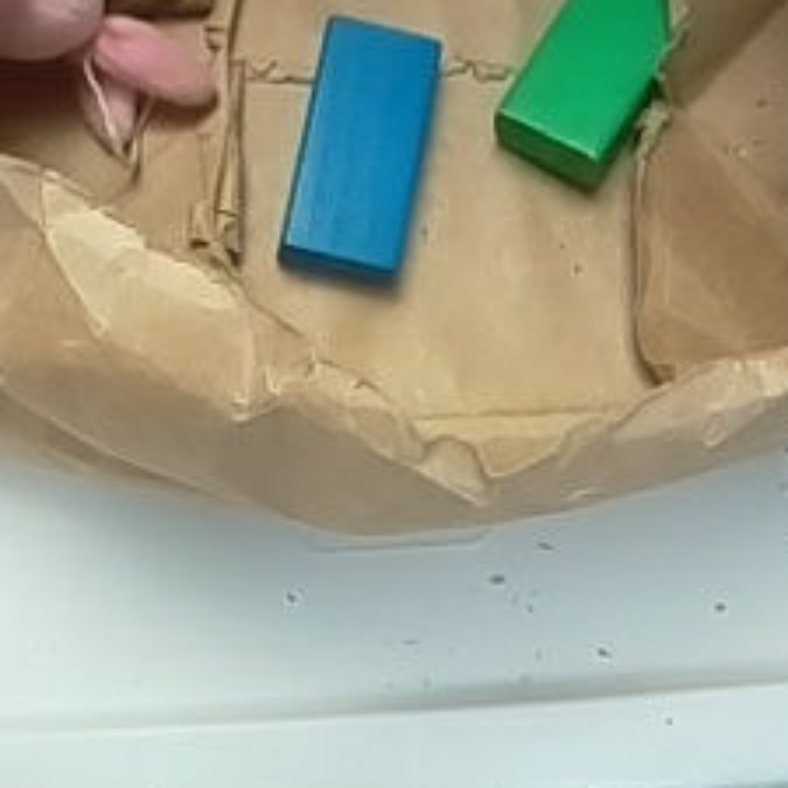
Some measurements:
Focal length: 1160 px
Which horizontal direction should the green block @ [583, 89] be moved so that it is in the centre of the image, not off to one side? Format: JSON

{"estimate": "left"}

Going by the image alone, is the green block @ [583, 89] on the right or the left of the blue block @ [362, 148]? Format: JSON

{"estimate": "right"}

is a 0.6 inches opening between the fingers too small for the blue block @ [362, 148]? Format: JSON

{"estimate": true}

